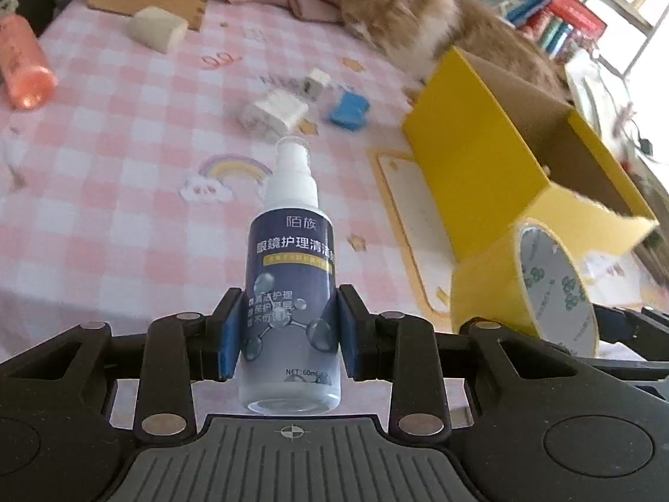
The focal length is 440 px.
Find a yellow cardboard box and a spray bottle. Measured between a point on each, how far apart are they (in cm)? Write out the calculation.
Yellow cardboard box: pixel (483, 131), depth: about 37.2 cm
Spray bottle: pixel (290, 371), depth: about 11.4 cm
Gap across the image: about 20.1 cm
Depth gap = 37.2 - 11.4 = 25.8 cm
Straight-line distance = sqrt(gap across the image^2 + depth gap^2) = sqrt(20.1^2 + 25.8^2) = 32.7 cm
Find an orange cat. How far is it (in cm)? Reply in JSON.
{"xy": [411, 14], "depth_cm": 60.8}
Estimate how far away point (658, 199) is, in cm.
60.6
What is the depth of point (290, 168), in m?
0.169
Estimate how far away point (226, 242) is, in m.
0.299
